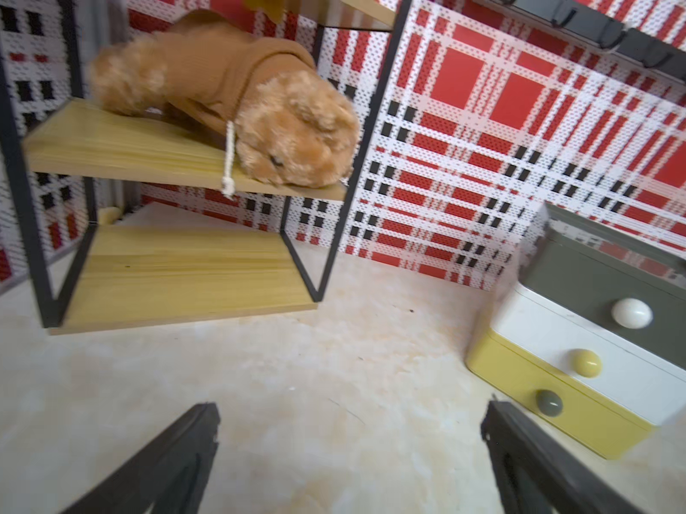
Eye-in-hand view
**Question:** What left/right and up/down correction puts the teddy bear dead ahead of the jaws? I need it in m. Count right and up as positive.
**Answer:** [-0.103, 0.099]

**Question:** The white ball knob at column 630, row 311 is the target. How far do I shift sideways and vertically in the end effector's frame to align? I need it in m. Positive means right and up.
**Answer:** [0.281, -0.091]

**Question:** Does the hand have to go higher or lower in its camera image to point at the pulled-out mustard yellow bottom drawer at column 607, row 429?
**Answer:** down

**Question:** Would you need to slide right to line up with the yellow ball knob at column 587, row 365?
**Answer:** Yes

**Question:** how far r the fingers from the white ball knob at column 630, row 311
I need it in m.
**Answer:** 0.342

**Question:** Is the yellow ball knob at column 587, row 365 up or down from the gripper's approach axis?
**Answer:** down

